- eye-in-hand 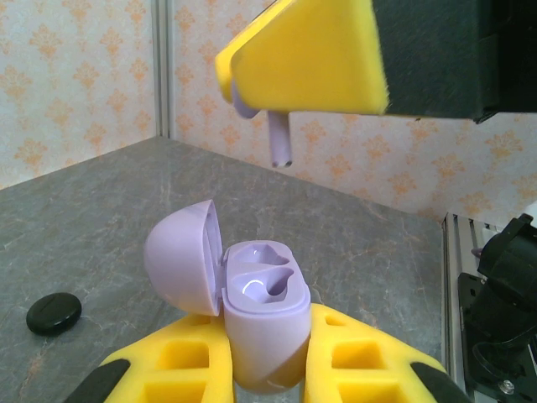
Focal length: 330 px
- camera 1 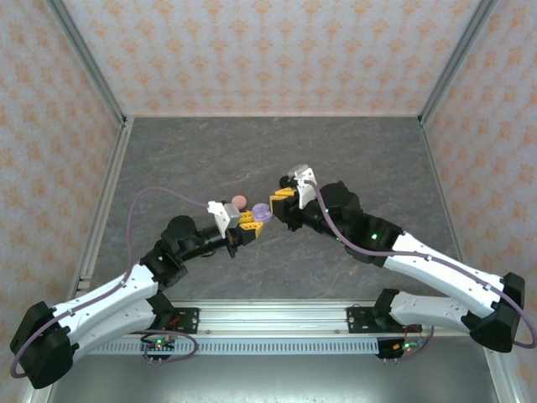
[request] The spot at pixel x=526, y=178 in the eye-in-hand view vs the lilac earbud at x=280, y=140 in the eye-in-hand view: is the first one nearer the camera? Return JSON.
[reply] {"result": false}
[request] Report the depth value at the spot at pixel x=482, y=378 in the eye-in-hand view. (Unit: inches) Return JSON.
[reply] {"result_in": 13.6}
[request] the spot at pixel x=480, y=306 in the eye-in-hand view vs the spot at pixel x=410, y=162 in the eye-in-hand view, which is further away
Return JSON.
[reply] {"result": "spot at pixel x=410, y=162 in the eye-in-hand view"}
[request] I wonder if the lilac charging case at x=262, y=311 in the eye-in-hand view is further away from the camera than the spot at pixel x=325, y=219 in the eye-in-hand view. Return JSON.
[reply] {"result": false}
